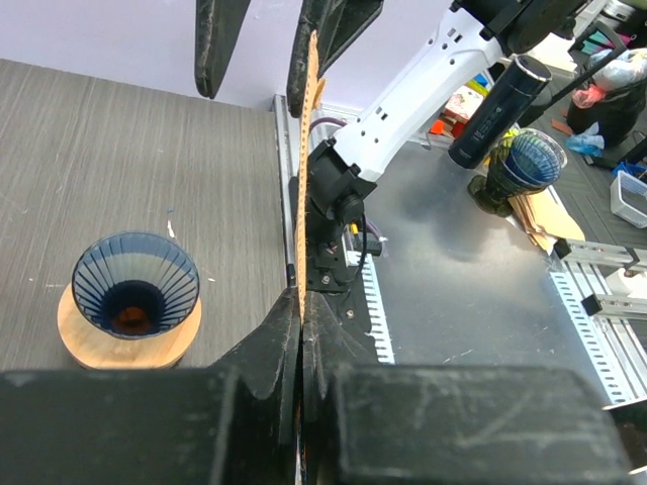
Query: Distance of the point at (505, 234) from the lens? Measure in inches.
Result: Somewhere near 30.7 in.
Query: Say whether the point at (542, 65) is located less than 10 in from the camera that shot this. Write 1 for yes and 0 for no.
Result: 0
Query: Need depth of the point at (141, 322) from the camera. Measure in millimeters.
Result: The camera is 398 mm from the point at (141, 322).
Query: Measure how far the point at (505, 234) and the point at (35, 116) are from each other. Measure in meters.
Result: Roughly 0.764 m in a straight line.
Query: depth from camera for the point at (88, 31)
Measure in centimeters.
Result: Its depth is about 64.2 cm.
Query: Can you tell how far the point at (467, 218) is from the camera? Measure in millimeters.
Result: It's roughly 772 mm from the lens.
